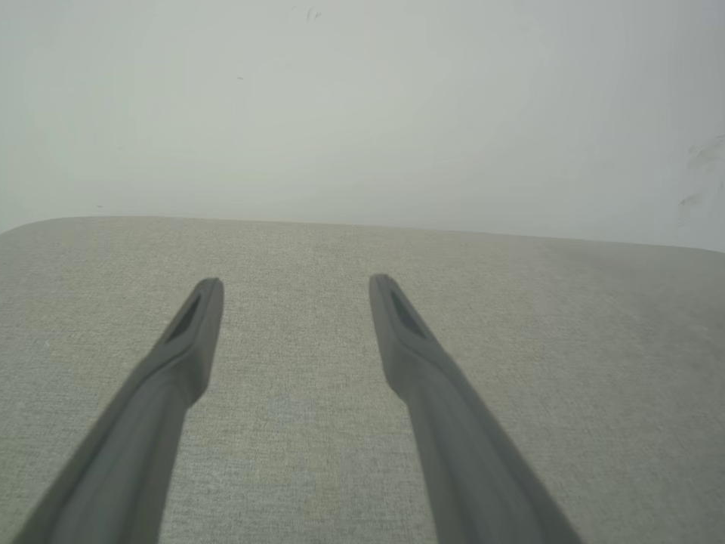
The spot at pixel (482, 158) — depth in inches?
26.6 inches.

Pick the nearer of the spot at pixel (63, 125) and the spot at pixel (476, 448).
The spot at pixel (476, 448).

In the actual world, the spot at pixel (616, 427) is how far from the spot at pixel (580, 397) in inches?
1.1 inches.

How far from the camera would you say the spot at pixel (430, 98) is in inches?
24.0 inches.

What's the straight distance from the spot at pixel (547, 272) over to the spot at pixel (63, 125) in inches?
30.0 inches.

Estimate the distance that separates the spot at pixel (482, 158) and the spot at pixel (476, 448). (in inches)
26.9 inches.

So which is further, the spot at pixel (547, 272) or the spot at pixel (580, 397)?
The spot at pixel (547, 272).

